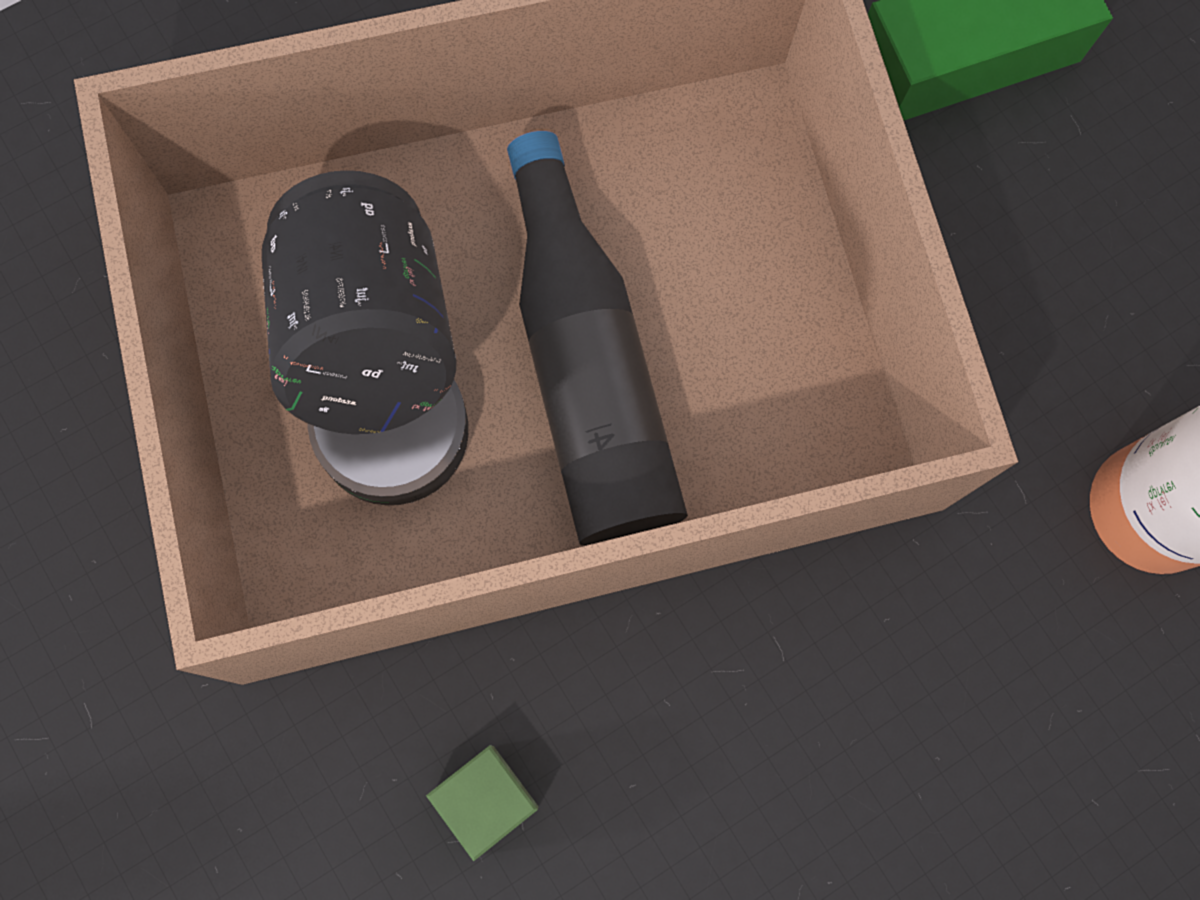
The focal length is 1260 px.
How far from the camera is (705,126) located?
0.765 m

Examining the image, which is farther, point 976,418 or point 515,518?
point 515,518

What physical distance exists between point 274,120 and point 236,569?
0.810 feet

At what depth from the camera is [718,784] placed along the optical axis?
677 mm

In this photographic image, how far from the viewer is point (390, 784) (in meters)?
0.672

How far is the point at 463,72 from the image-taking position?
69.6cm

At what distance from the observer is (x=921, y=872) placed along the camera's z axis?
26.36 inches

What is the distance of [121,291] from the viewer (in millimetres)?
606

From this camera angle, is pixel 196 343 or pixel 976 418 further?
pixel 196 343

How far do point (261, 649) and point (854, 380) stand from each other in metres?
0.364

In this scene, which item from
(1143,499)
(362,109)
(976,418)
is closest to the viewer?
(976,418)

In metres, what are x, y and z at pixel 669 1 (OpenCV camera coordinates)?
(0.037, -0.241, 0.679)

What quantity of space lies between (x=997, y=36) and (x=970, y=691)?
375 millimetres

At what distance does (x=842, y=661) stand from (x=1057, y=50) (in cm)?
38.6

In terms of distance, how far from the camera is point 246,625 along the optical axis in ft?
2.229

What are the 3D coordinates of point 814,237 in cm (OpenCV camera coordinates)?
(12.7, -12.6, 75.0)

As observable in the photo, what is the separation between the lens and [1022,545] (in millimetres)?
713

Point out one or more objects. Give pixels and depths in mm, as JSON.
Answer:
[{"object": "bottle", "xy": [589, 361], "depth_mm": 665}, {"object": "jar", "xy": [354, 305], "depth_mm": 586}]
